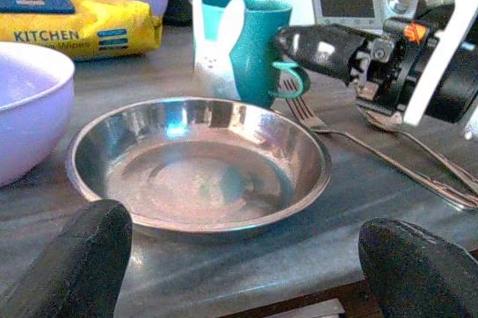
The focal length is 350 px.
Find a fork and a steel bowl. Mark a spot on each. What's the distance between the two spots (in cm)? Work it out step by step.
Fork: pixel (389, 160), depth: about 26.5 cm
Steel bowl: pixel (202, 160), depth: about 25.1 cm
Difference in the image plane: about 14.1 cm
Depth difference = 26.5 - 25.1 = 1.4 cm
Distance = sqrt(difference in the image plane^2 + depth difference^2) = sqrt(14.1^2 + 1.4^2) = 14.2 cm
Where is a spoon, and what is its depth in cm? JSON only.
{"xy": [459, 171], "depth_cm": 25.9}
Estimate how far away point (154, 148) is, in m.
0.251
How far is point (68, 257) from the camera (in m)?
0.068
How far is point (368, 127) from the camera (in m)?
0.317
